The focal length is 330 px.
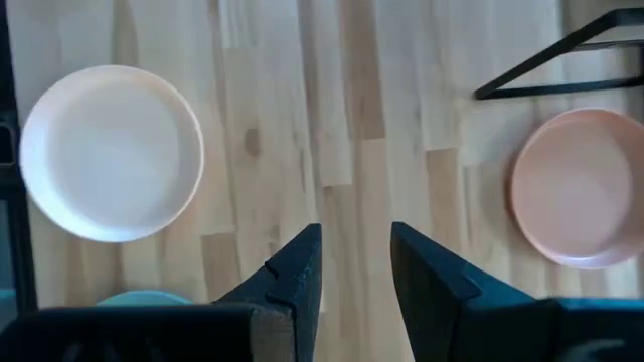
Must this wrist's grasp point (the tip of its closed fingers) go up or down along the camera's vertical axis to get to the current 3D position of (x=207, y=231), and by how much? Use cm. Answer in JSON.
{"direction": "down", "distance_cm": 3.8}

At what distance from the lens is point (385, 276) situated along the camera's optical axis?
38.0cm

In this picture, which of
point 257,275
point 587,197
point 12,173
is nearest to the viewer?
point 257,275

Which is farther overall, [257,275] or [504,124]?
[504,124]

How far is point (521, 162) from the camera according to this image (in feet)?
1.270

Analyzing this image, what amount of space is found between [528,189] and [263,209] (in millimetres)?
315

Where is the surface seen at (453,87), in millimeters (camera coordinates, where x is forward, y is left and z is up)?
(382, -148, 111)

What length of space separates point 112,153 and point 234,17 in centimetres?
20.5

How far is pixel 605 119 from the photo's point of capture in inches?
14.97

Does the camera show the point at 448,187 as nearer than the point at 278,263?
No

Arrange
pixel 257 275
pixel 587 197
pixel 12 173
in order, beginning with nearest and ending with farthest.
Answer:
pixel 257 275 < pixel 12 173 < pixel 587 197

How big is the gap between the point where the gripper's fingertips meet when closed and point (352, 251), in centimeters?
27.6

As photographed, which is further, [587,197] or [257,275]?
[587,197]

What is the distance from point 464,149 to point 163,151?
1.131 ft

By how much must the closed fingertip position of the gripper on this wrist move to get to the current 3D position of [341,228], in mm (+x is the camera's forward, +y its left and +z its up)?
(268, -6, -35)

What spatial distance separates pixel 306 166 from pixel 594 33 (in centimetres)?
26.9

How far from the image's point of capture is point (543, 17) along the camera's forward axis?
0.386 m

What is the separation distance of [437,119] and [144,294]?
1.257 feet

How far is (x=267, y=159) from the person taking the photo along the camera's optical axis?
1.218ft

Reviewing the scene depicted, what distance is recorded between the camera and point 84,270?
14.17 inches

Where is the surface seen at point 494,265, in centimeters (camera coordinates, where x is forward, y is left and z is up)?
(38.7, -19.9, -10.0)

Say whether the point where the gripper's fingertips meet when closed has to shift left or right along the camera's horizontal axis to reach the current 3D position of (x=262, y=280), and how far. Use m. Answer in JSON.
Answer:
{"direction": "left", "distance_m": 0.024}

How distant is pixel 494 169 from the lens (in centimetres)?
38.6

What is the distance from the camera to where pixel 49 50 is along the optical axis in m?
0.355

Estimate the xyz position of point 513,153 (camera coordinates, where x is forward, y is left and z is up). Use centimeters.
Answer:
(38.7, -22.2, 3.4)

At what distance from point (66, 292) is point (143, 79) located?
0.251 metres

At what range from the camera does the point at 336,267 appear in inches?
14.84
